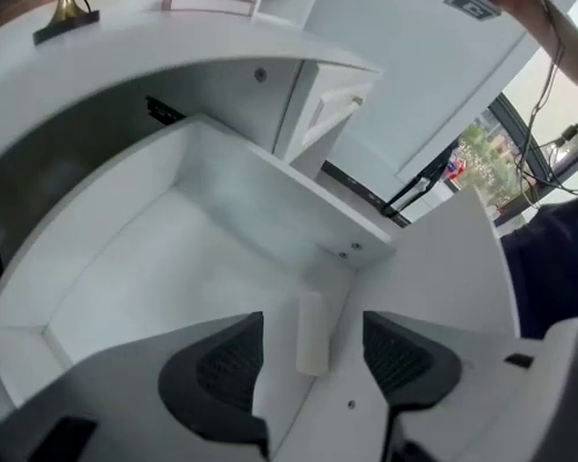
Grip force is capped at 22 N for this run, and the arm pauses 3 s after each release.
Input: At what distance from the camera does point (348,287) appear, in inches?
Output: 9.2 inches
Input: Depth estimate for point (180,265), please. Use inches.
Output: 7.4 inches
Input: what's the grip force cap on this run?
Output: 22 N
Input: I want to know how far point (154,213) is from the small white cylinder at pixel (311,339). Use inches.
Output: 9.6 inches
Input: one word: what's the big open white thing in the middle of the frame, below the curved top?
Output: Drawer
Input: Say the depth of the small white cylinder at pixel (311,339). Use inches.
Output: 7.1 inches
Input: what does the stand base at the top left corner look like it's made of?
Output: It looks like shiny gold-coloured metal, possibly brass, with a dark bottom edge.
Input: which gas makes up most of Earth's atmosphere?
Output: nitrogen
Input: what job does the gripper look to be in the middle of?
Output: picking up or placing an item
